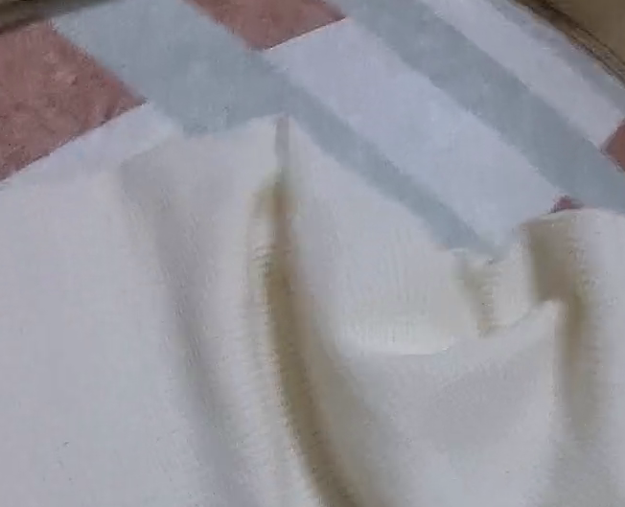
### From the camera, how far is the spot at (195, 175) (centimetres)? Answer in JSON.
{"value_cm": 24.0}

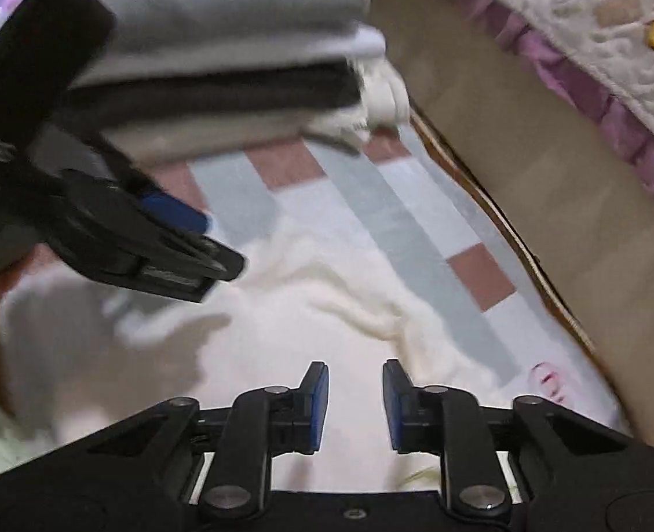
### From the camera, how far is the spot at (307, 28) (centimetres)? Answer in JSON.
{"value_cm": 37.7}

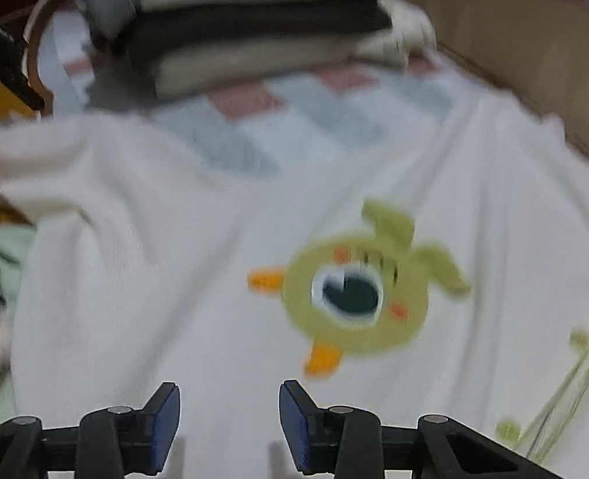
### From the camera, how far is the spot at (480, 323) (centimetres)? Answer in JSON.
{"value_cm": 26.3}

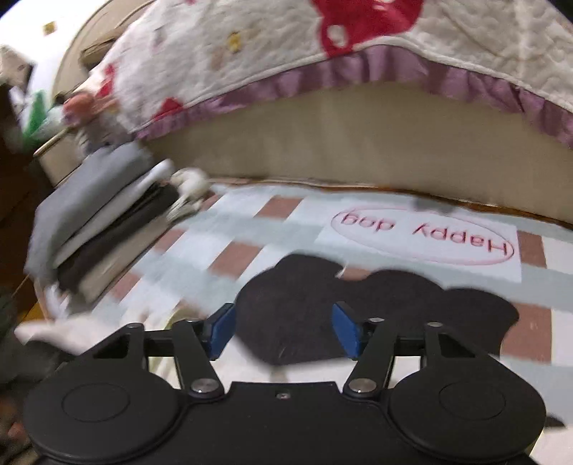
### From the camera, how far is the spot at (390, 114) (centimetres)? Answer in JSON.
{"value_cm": 34.1}

